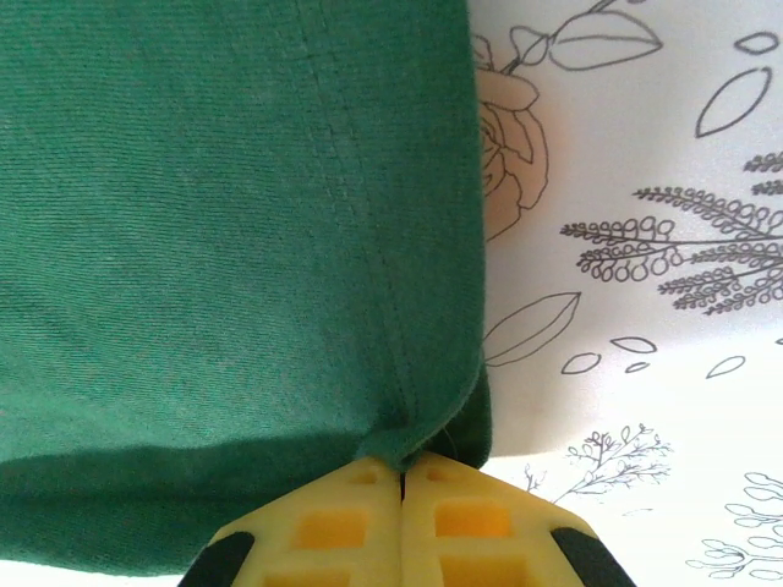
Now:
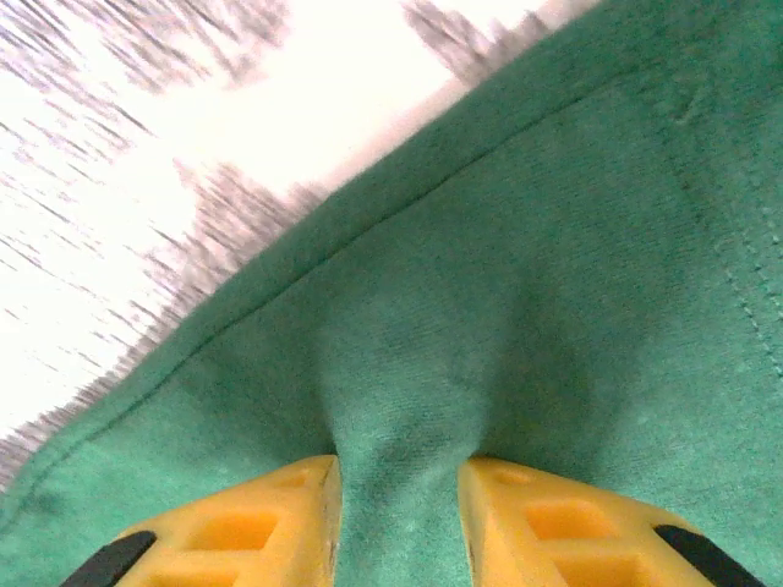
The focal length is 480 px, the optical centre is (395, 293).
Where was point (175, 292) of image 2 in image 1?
out of view
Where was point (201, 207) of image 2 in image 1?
out of view
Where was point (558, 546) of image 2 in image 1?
on the gripper
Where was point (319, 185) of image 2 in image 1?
out of view
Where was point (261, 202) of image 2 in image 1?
out of view
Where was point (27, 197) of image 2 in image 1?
out of view
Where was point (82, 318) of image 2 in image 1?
out of view
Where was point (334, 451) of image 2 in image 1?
moved
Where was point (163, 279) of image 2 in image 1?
out of view
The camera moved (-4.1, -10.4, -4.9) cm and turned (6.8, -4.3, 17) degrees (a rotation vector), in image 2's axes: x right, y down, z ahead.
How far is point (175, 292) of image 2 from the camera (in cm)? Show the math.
In image 1: out of view, so can't triangulate
Estimated depth: about 7.9 cm
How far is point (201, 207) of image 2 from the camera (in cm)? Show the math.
In image 1: out of view, so can't triangulate
Estimated depth: about 7.1 cm
